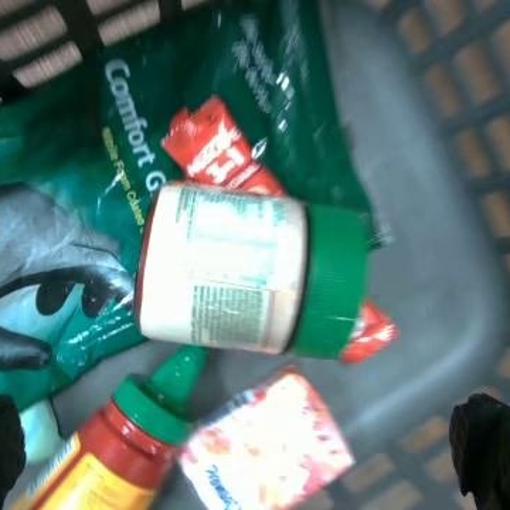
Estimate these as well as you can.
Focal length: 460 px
Suppose the fingertips of the gripper sit at the origin. Along the camera axes, x right, y up, z backward, where is the jar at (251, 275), in m?
Answer:
(0.003, 0.027, -0.072)
the fingertips are the origin. camera axes are x right, y up, z backward. where is the green lid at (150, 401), in m?
Answer:
(-0.040, -0.030, -0.105)
Express the location of the yellow label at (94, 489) relative to the camera as a 3D vector in m, with the axes being x right, y up, z backward.
Answer:
(-0.063, -0.098, -0.191)
